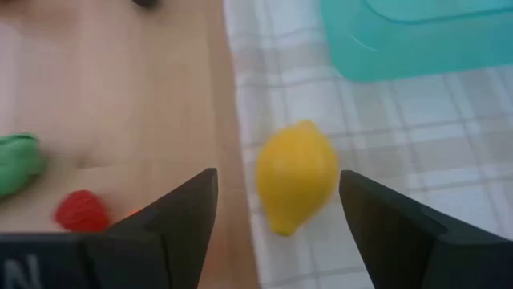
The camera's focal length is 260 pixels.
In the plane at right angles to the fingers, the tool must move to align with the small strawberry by 108 millimeters to the left and 34 millimeters down.
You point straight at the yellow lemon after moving 10 millimeters to the right and 4 millimeters up.
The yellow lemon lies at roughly 123 millimeters from the camera.
